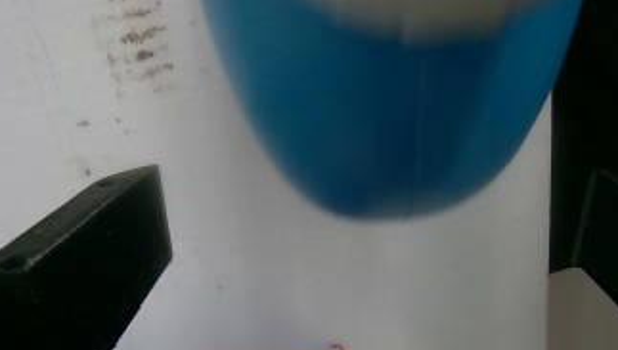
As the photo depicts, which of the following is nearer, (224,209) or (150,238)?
(150,238)

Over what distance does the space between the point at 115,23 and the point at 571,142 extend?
0.35 metres

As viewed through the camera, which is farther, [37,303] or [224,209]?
[224,209]

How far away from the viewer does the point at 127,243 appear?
0.08 metres

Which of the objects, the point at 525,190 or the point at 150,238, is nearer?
the point at 150,238

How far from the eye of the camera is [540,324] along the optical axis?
279mm

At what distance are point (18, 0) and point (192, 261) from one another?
19.0 centimetres

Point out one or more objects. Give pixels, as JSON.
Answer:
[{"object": "blue bottle", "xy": [393, 100]}]

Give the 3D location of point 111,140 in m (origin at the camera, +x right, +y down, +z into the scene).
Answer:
(-0.125, -0.022, 0.270)

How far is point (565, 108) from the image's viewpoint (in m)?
0.33

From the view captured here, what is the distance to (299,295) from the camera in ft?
0.94

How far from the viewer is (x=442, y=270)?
0.900ft

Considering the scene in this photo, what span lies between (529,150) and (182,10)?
0.738 ft

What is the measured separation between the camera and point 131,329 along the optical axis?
0.31 metres

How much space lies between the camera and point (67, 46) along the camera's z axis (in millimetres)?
256

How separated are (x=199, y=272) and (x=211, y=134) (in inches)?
3.81

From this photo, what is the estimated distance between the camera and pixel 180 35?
0.816ft

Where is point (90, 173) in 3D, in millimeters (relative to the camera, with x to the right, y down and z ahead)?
(-142, -1, 277)
